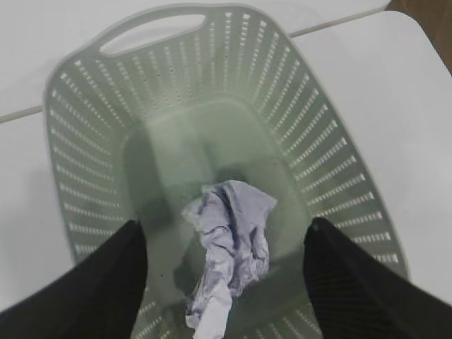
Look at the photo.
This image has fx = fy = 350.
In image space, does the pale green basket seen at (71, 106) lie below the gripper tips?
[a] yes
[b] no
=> [b] no
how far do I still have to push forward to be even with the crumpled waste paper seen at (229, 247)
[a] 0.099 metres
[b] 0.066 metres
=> [b] 0.066 metres
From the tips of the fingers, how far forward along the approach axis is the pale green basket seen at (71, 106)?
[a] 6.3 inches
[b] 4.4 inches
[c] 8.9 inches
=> [b] 4.4 inches
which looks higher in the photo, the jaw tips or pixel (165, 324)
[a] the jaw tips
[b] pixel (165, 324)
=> [a] the jaw tips
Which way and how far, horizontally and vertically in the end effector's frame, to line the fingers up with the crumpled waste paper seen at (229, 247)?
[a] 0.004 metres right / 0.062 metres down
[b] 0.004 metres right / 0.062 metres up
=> [a] 0.004 metres right / 0.062 metres down
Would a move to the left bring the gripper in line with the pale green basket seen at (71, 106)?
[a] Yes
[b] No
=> [a] Yes
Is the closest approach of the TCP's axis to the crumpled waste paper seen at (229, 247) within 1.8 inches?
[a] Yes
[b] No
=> [b] No
